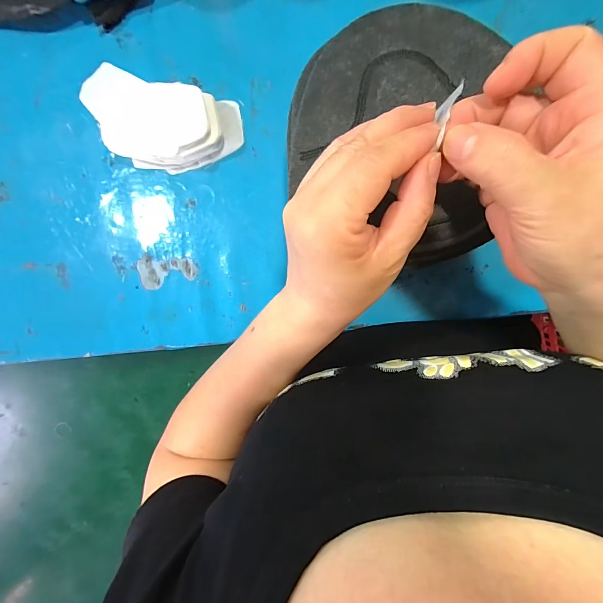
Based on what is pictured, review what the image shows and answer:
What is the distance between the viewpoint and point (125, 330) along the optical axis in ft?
1.19

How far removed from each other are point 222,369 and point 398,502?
160 mm

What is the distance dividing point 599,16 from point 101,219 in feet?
1.62

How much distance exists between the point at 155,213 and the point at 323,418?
276 millimetres

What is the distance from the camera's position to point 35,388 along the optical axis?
1.25 metres

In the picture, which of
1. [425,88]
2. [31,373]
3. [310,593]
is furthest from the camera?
[31,373]

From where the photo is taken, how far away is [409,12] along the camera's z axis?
23.8cm

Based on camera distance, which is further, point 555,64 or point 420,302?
point 420,302

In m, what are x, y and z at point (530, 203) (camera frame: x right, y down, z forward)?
(0.099, -0.042, 0.139)

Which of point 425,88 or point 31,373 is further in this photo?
point 31,373

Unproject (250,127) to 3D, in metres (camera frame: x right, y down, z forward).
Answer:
(-0.049, -0.168, 0.320)

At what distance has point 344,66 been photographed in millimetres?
245

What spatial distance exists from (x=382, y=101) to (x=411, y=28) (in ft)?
0.18

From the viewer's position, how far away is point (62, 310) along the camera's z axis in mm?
366

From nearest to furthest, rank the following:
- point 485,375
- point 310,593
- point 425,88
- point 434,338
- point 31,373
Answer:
point 310,593
point 485,375
point 425,88
point 434,338
point 31,373

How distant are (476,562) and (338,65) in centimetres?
30.9

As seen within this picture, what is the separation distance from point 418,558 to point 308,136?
10.26 inches

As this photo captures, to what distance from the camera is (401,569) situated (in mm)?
135

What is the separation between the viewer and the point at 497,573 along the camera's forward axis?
0.13 metres

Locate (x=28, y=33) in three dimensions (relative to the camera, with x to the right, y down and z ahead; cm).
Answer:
(-25.7, -25.3, 32.0)

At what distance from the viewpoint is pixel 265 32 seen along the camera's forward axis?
0.31 meters

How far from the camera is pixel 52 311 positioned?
367mm

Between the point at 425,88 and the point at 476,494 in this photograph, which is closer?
the point at 476,494
